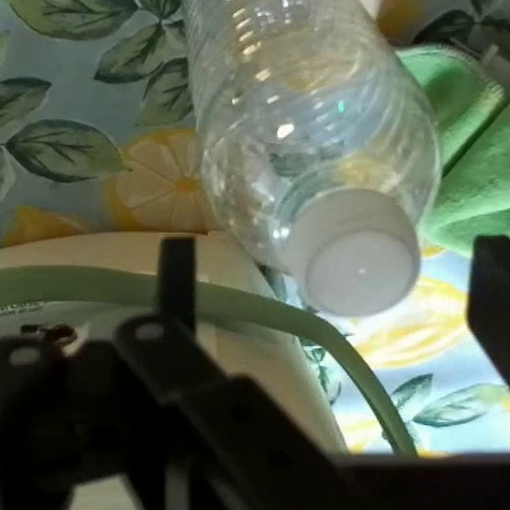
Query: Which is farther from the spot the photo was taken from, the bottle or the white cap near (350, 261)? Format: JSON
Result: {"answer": "bottle"}
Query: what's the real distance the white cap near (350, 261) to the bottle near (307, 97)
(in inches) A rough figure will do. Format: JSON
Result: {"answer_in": 2}
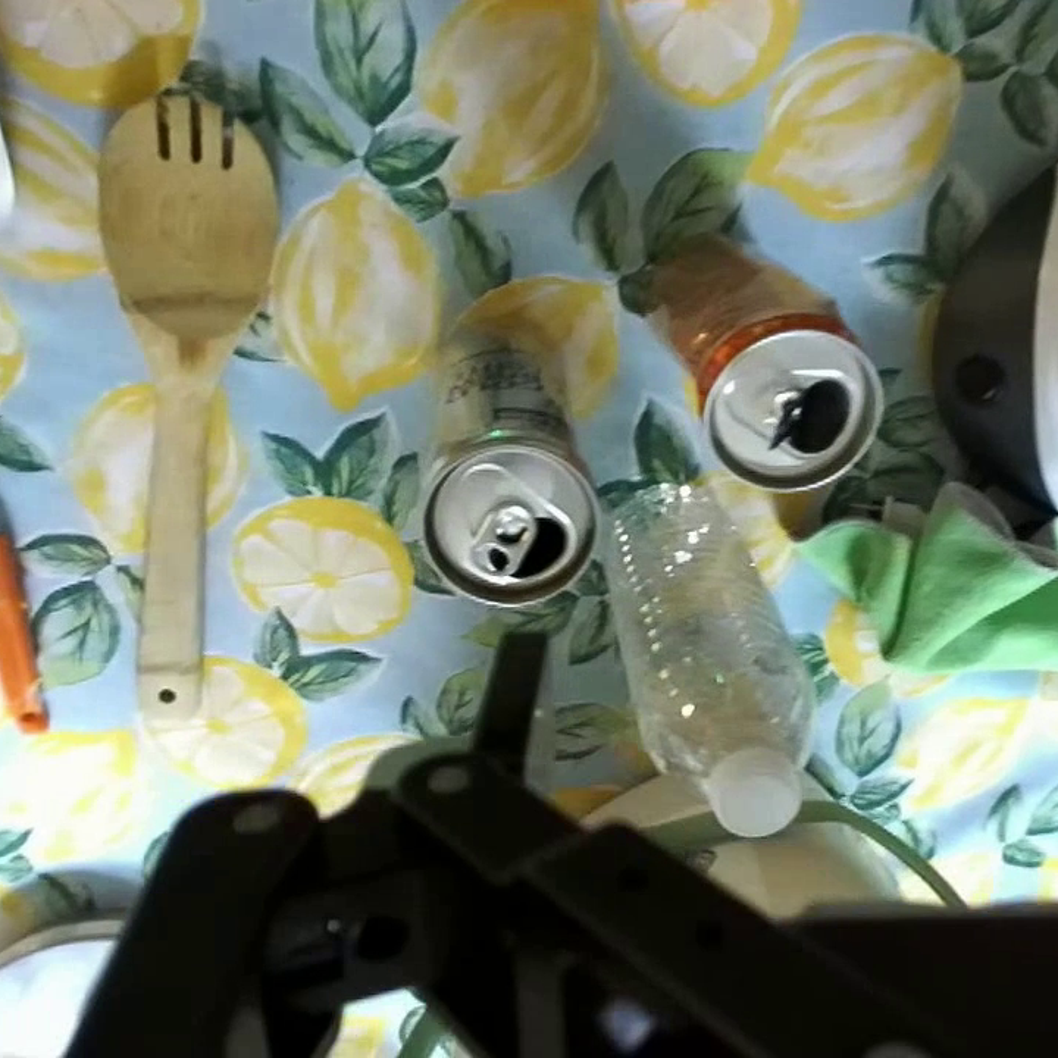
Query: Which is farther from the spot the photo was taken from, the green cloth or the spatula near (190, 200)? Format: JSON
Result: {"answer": "green cloth"}
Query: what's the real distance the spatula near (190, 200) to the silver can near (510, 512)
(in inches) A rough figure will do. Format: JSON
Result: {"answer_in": 8}
